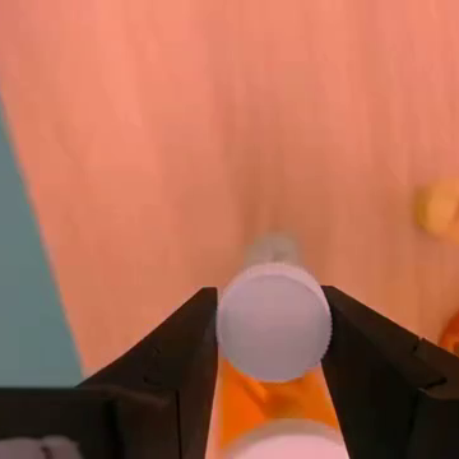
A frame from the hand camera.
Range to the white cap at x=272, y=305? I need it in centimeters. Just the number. 8.5
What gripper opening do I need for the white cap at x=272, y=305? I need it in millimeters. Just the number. 25
